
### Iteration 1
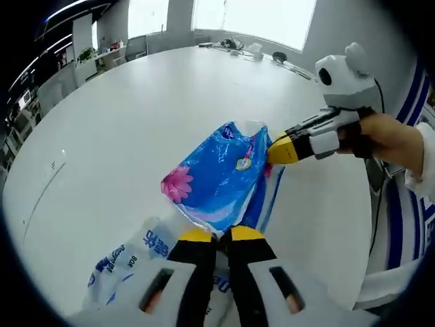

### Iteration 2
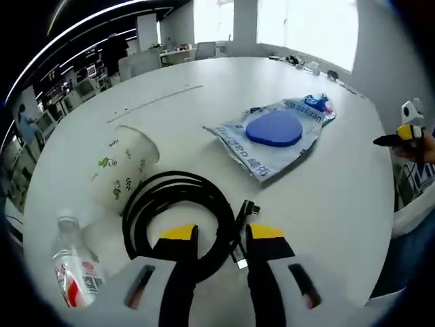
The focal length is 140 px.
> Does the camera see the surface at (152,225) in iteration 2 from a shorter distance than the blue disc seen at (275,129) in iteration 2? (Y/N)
Y
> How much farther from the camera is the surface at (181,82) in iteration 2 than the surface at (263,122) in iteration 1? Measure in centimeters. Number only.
16.0
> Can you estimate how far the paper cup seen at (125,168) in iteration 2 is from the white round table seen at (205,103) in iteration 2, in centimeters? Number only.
23.3
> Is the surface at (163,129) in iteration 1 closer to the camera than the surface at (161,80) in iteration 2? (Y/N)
Y
